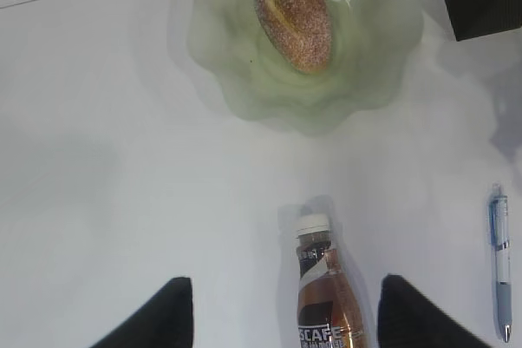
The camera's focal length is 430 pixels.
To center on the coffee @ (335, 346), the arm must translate right.
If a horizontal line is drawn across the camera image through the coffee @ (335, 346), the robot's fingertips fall above it.
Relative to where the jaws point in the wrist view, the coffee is 0.173 m down.
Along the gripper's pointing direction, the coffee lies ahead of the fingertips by 0.186 m.
